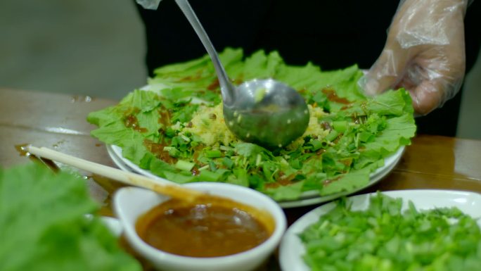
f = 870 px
- From end to end, how long is the brown dipping sauce at column 203, row 228 in inches? Return JSON.
- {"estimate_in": 4.3}
- From the white round plate at column 284, row 204, how far is the brown dipping sauce at column 203, row 228 in inches? Return JSON.
- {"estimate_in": 3.5}
